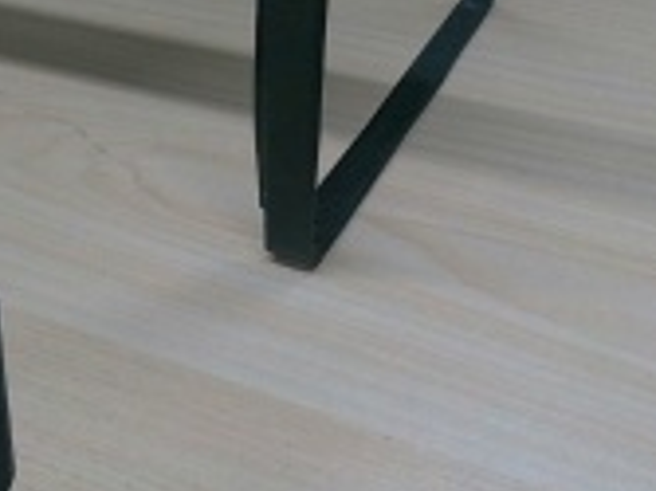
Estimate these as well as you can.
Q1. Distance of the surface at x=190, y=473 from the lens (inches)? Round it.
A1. 3

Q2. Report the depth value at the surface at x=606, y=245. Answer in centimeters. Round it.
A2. 10

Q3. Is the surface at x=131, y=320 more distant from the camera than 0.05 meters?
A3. yep

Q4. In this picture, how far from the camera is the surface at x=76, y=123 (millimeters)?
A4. 121

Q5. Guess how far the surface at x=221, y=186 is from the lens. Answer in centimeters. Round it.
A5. 11

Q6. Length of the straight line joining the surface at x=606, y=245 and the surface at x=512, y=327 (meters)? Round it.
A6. 0.02

